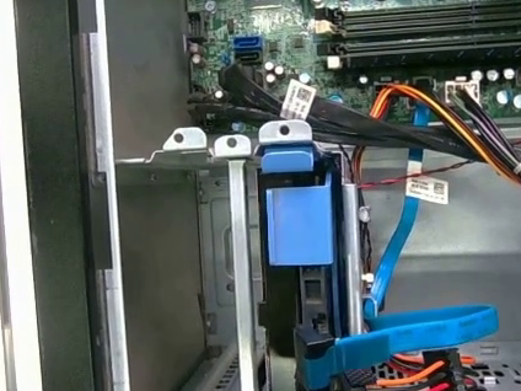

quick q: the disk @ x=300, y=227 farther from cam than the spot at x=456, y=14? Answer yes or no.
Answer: No
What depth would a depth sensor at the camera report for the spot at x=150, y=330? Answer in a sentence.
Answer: The estimated depth of the spot at x=150, y=330 from the camera is 9.1 inches.
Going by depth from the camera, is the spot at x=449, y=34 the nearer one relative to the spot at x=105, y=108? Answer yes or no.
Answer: No
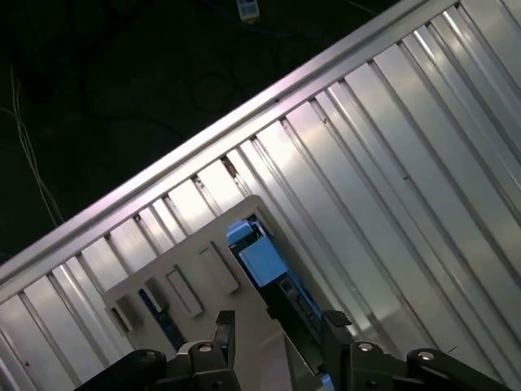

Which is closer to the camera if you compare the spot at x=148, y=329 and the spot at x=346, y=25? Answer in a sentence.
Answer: Between the spot at x=148, y=329 and the spot at x=346, y=25, the one more in the foreground is the spot at x=148, y=329.
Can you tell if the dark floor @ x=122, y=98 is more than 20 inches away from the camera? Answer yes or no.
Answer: Yes
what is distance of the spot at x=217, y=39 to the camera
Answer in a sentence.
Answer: The camera is separated from the spot at x=217, y=39 by 47.7 inches.
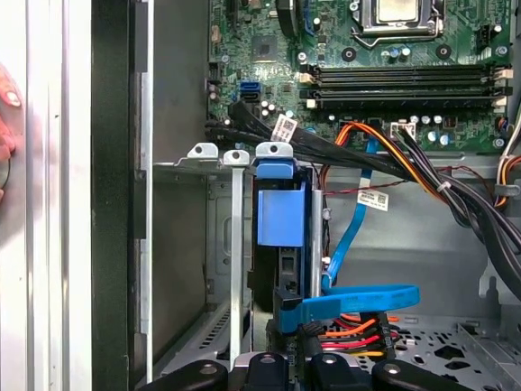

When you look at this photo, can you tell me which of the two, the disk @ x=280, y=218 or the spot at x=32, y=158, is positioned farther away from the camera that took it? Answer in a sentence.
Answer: From the camera's viewpoint, the farther of the disk @ x=280, y=218 and the spot at x=32, y=158 is the spot at x=32, y=158.
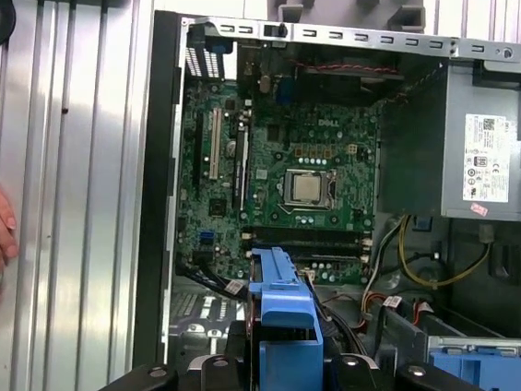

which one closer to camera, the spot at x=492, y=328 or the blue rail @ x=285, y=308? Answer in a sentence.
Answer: From the camera's viewpoint, the closer of the spot at x=492, y=328 and the blue rail @ x=285, y=308 is the blue rail @ x=285, y=308.
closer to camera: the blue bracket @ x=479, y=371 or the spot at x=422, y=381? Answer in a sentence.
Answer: Comparing the blue bracket @ x=479, y=371 and the spot at x=422, y=381, the smaller distance from the camera belongs to the spot at x=422, y=381.
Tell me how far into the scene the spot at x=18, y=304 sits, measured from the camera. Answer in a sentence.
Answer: The image puts the spot at x=18, y=304 at a depth of 17.8 inches.
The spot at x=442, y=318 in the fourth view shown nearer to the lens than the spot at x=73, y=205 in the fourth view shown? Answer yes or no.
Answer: Yes
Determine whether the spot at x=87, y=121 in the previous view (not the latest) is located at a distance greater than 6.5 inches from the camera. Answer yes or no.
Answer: Yes
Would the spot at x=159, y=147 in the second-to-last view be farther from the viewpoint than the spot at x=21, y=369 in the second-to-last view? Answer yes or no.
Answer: No
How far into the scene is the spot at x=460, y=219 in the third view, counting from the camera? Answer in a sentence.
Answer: The spot at x=460, y=219 in the third view has a depth from the camera of 9.3 inches.
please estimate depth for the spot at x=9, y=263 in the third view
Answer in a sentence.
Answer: Looking through the camera, the spot at x=9, y=263 in the third view is about 14.9 inches away.
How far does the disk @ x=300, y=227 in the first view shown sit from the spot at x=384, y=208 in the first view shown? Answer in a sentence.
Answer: The vector from the spot at x=384, y=208 in the first view shown to the disk @ x=300, y=227 in the first view shown has a length of 6.4 inches.
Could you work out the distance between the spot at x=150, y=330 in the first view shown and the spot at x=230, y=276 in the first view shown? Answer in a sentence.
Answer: distance from the spot at x=150, y=330 in the first view shown to the spot at x=230, y=276 in the first view shown is roughly 4.0 inches
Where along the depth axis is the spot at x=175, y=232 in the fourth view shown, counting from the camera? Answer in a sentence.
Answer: The depth at the spot at x=175, y=232 in the fourth view shown is 12.2 inches.
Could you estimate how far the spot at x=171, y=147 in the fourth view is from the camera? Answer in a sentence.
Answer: The camera's distance to the spot at x=171, y=147 in the fourth view comes out to 11.7 inches.
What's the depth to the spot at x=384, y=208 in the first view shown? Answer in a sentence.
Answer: The spot at x=384, y=208 in the first view shown appears at a camera distance of 12.2 inches.
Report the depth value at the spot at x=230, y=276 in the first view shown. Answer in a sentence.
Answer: Seen from the camera, the spot at x=230, y=276 in the first view shown lies at a depth of 12.9 inches.
